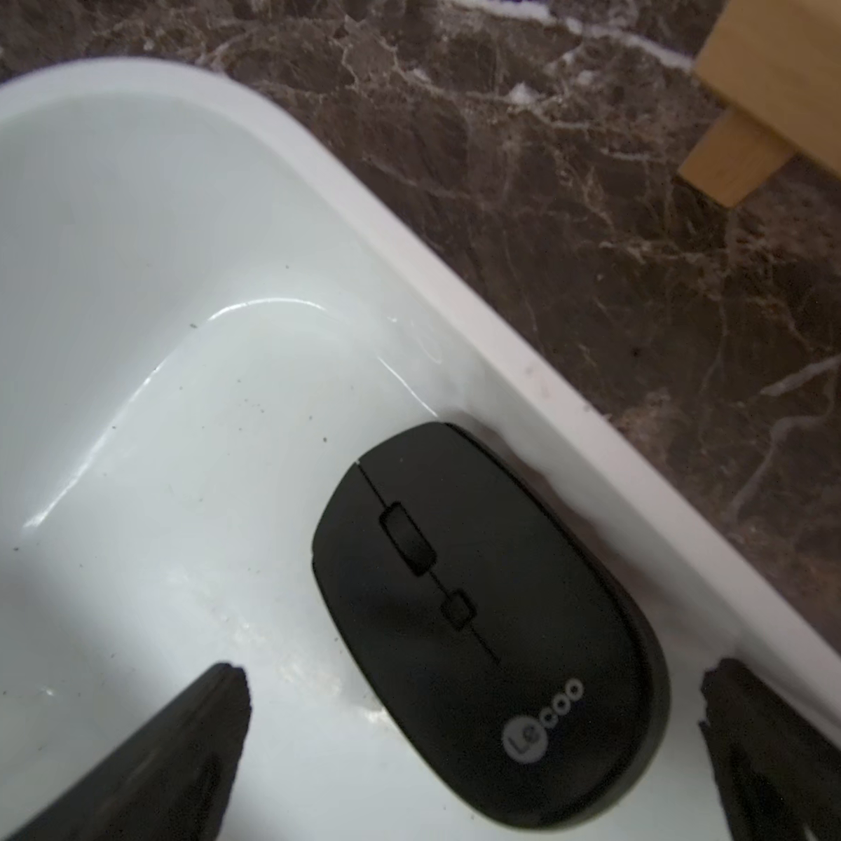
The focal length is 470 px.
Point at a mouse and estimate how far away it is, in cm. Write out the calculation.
Location: (486, 627)
Edges: (391, 716), (581, 546)
Span in the image = √((581 - 391)² + (716 - 546)²) = 255 px
Physical span ≈ 5.5 cm
Depth = focal length × physical span / span in the image = 470 × 5.5 / 255 = 10.1 cm
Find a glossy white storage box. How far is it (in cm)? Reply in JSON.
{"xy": [21, 254], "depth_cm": 9.5}
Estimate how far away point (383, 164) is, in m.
0.14
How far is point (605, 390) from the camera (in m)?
0.14
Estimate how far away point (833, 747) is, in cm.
7.0
